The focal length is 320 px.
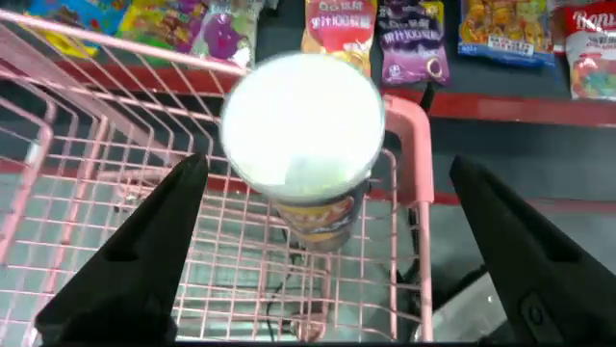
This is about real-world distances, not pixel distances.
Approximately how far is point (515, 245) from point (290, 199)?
3.17 inches

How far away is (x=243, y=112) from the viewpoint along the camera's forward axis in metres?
0.136

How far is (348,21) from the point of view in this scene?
19.39 inches

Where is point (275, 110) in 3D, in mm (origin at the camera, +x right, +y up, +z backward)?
(-14, 30, -136)

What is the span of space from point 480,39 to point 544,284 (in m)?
0.530

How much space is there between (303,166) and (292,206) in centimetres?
2.2

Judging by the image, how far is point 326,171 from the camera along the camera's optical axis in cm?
13.0

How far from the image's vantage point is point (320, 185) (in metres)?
0.129

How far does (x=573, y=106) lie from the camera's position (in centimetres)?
51.9

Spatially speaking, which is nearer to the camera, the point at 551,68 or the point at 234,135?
the point at 234,135

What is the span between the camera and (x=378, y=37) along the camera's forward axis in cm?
51.6

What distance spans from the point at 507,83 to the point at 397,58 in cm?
18.6

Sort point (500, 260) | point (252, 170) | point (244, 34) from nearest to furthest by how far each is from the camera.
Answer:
point (500, 260), point (252, 170), point (244, 34)

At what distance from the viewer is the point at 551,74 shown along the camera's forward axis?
518 millimetres

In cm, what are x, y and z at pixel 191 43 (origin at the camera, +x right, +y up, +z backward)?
(-18.1, 21.0, -47.7)

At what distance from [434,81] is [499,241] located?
45.4 centimetres

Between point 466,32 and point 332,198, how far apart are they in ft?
1.642

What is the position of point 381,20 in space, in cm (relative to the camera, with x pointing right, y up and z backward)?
(12.3, 27.0, -52.7)

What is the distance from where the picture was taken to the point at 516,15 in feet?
1.688

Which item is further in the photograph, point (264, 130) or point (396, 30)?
point (396, 30)

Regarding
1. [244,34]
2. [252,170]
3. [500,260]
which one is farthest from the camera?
[244,34]

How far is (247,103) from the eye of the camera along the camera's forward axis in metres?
0.137
